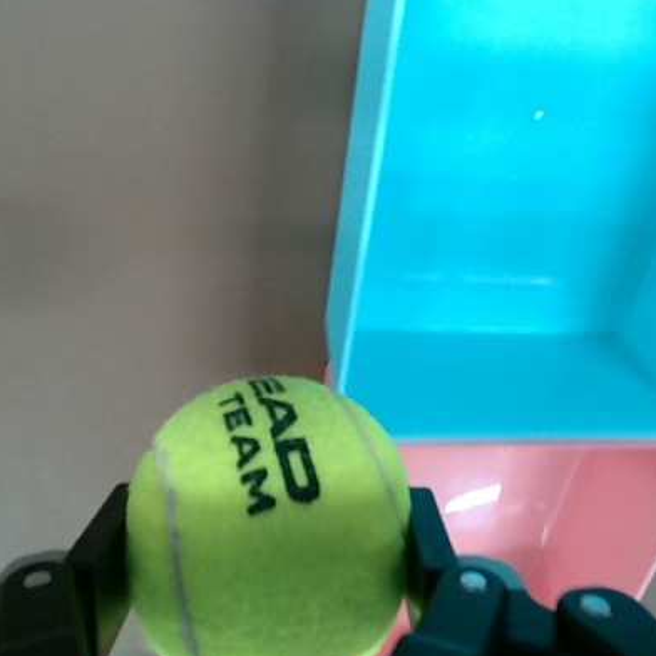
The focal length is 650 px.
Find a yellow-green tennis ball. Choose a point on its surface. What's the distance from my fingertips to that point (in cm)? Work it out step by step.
Where the fingertips would meet: pixel (277, 516), depth ≈ 16.4 cm
Yellow-green tennis ball: pixel (270, 499), depth ≈ 13.3 cm
Ahead = object depth - fingertip depth = 13.3 - 16.4 = -3.1 cm
Right of the fingertips ≈ 0.1 cm
Down from the fingertips ≈ -1.5 cm
Straight-line distance = sqrt(ahead^2 + right^2 + down^2) = sqrt((-3.1)^2 + 0.1^2 + (-1.5)^2) = 3.4 cm
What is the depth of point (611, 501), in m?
0.489
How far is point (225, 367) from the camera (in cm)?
44.0
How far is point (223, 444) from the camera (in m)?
0.140
